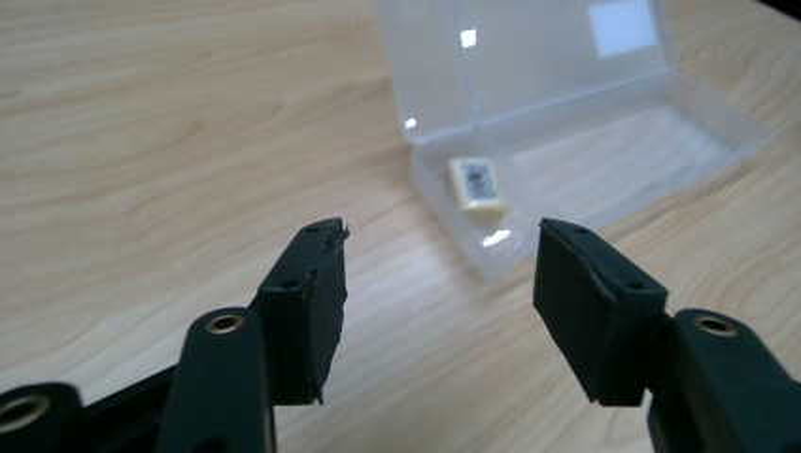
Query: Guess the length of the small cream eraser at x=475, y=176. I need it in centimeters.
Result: 3.5 centimeters
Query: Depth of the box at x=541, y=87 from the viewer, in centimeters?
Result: 22.9 centimeters
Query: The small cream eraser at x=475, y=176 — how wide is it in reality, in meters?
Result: 0.021 meters
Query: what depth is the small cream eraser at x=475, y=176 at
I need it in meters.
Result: 0.200 meters
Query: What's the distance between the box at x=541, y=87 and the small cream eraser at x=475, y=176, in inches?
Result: 2.9 inches
